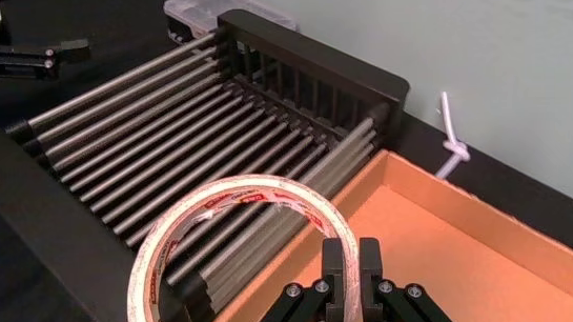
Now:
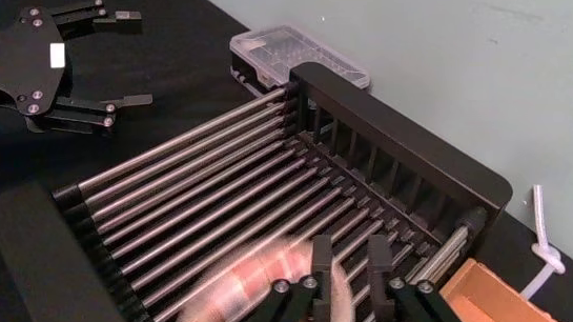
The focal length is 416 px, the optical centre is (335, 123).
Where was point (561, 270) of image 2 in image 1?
[467, 158]
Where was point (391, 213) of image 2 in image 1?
[320, 129]
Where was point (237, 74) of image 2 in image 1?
[174, 35]
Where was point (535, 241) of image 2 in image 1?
[445, 138]
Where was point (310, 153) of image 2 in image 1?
[246, 92]
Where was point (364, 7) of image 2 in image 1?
out of view
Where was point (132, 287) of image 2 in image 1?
[91, 209]
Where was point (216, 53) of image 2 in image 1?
[154, 22]
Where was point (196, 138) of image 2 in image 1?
[134, 79]
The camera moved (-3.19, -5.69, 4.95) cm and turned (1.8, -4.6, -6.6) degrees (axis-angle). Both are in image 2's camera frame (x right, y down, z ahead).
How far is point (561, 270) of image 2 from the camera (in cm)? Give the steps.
Match in image 1: (467, 158)
Lens distortion: small
Corrected for the turn = (467, 158) rotated by (-1.8, 4.6, 6.6) degrees = (499, 190)
Shift in y = 190 - 270 = -80 px
Pixels from centre = 190 - 123 = 67 px
Depth = (focal length * move down - pixels from centre * move ahead) / shift = (416 * (-5.69) - 67 * 4.95) / (-80) = (-2367.04 - 331.65) / (-80) = -2698.69 / (-80) = 33.7 cm
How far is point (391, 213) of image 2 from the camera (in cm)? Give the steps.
Match in image 1: (320, 129)
Lens distortion: small
Corrected for the turn = (320, 129) rotated by (-1.8, 4.6, 6.6) degrees = (352, 142)
Shift in y = 142 - 213 = -71 px
Pixels from centre = 142 - 123 = 19 px
Depth = (focal length * move down - pixels from centre * move ahead) / shift = (416 * (-5.69) - 19 * 4.95) / (-71) = (-2367.04 - 94.05) / (-71) = -2461.09 / (-71) = 34.7 cm
